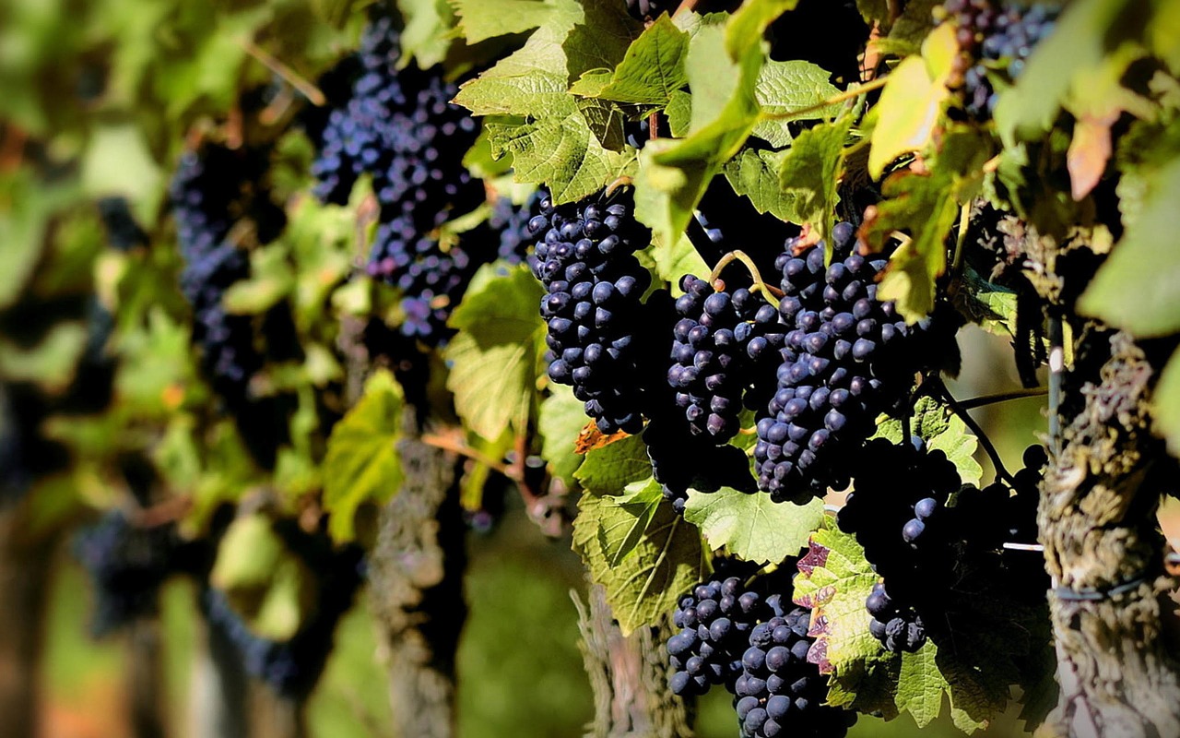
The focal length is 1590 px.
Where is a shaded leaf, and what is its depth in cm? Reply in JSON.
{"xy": [497, 350], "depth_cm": 100.2}
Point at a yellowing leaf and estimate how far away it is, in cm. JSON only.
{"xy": [911, 103], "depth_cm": 73.8}
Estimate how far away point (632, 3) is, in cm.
88.2
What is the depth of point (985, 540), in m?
0.797
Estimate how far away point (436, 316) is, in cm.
116.8
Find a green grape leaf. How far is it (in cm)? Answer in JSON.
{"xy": [706, 135], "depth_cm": 72.3}
